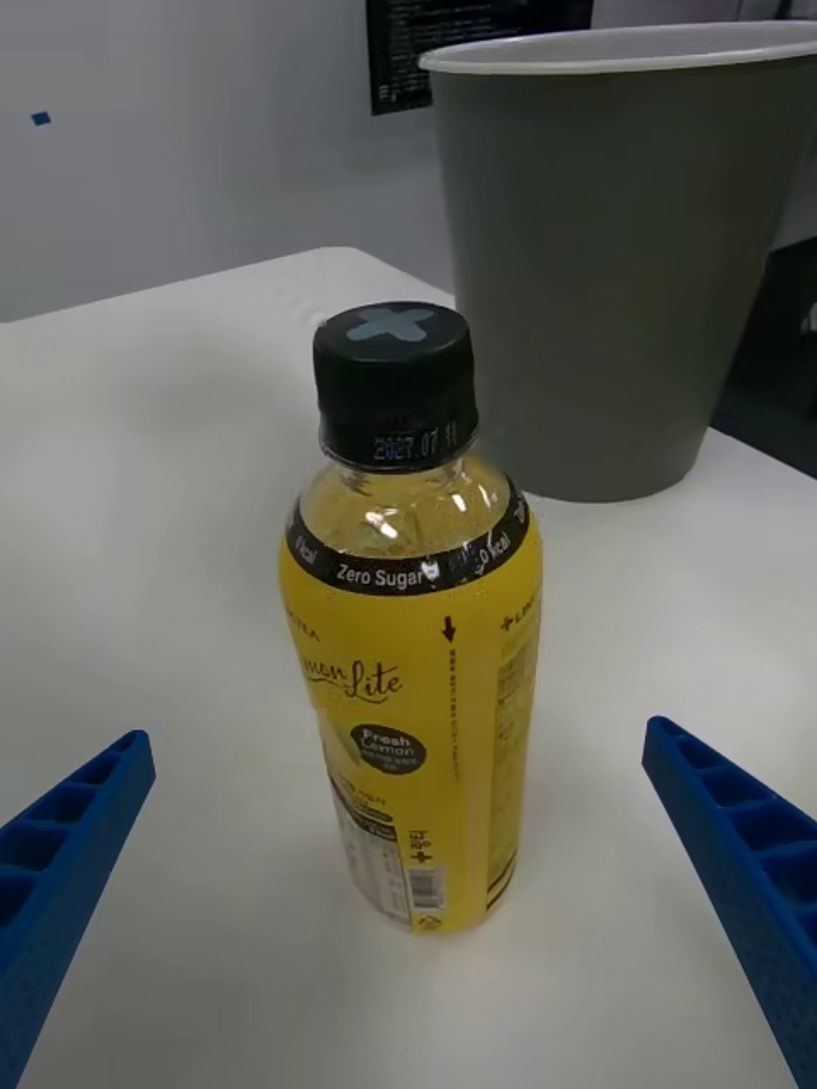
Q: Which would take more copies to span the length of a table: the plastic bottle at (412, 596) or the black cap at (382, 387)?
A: The black cap
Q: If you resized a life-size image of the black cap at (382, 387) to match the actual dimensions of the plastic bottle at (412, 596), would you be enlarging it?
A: Yes
